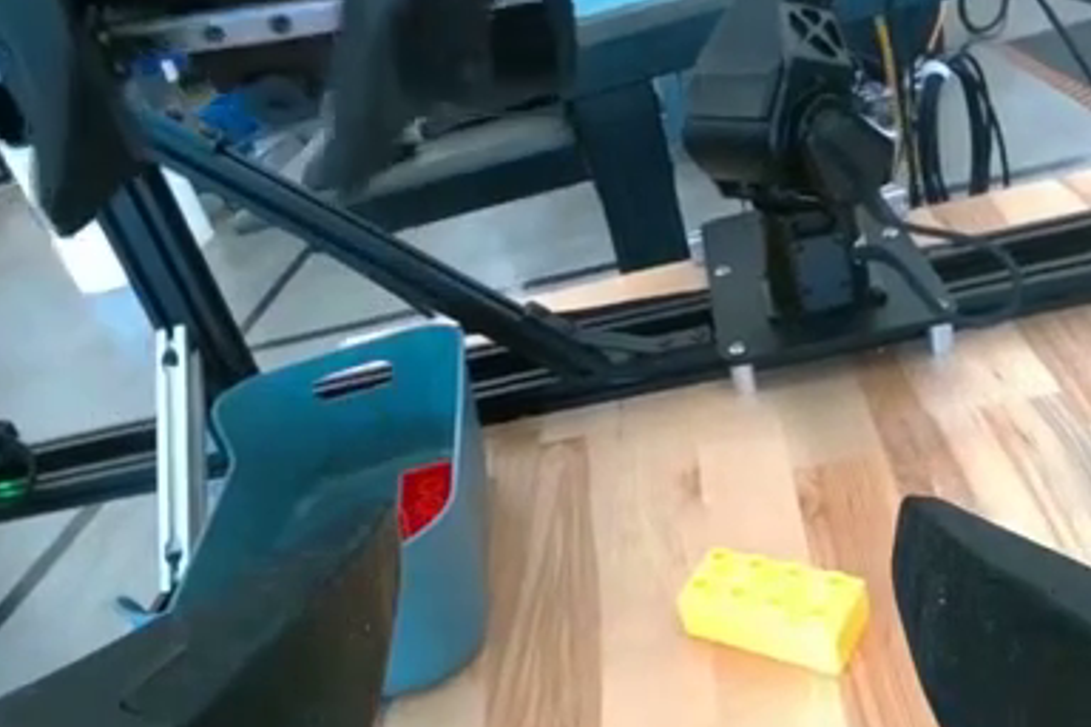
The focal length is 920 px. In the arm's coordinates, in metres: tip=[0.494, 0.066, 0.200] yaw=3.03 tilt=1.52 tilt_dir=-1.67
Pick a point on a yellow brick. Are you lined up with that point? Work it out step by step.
Yellow brick: at (782, 609)
Spot straight below the gripper: below the image
Offset right in the image ≈ 0.023 m
Offset up in the image ≈ 0.182 m
Image right, in the arm's axes = (cos(yaw), sin(yaw)) = (cos(3.03), sin(3.03)) = (-0.994, 0.111)
Image up, in the arm's axes = (-sin(yaw), cos(yaw)) = (-0.111, -0.994)
Move = offset right × image right + offset up × image up = 0.023 × (-0.994, 0.111) + 0.182 × (-0.111, -0.994) = (-0.043, -0.178) m
Goal = tip + move = (0.494, 0.066) + (-0.043, -0.178) = (0.451, -0.112) m
Distance to move = √((-0.043)² + (-0.178)²) = 0.183 m
Lined up (within 0.02 m)? 0.183 ≥ 0.02, so no
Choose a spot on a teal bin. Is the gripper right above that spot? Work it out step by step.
Teal bin: at (345, 430)
Spot straight below the gripper: below the image
Offset right in the image ≈ -0.181 m
Offset up in the image ≈ 0.377 m
Image right, in the arm's axes = (cos(yaw), sin(yaw)) = (cos(3.03), sin(3.03)) = (-0.994, 0.111)
Image up, in the arm's axes = (-sin(yaw), cos(yaw)) = (-0.111, -0.994)
Move = offset right × image right + offset up × image up = -0.181 × (-0.994, 0.111) + 0.377 × (-0.111, -0.994) = (0.138, -0.395) m
Goal = tip + move = (0.494, 0.066) + (0.138, -0.395) = (0.632, -0.329) m
Distance to move = √(0.138² + (-0.395)²) = 0.418 m
Lined up (within 0.02 m)? 0.418 ≥ 0.02, so no
